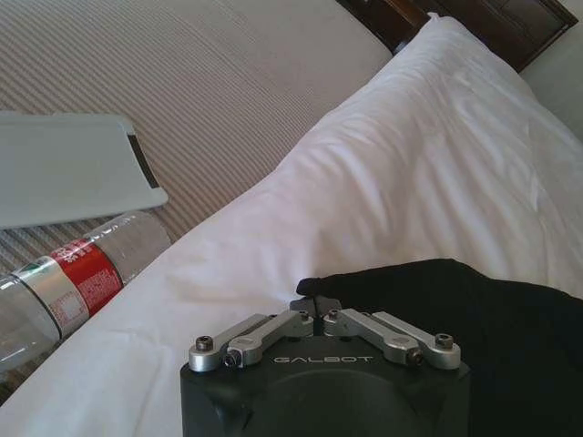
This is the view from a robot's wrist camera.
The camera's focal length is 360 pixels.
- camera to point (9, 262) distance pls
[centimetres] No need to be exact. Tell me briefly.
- The camera is separated from point (9, 262) by 30 cm.
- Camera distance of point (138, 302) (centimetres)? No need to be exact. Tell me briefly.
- The camera's distance to point (138, 302) comes out to 22 cm.
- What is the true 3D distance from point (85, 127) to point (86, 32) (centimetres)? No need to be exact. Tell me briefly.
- Between point (85, 127) and point (86, 32), the distance is 20 cm.
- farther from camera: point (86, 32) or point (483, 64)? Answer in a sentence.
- Out of point (86, 32) and point (483, 64), the one further from the camera is point (483, 64).
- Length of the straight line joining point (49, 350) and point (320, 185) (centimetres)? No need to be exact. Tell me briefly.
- Straight-line distance, point (49, 350) to point (320, 185): 25 cm.
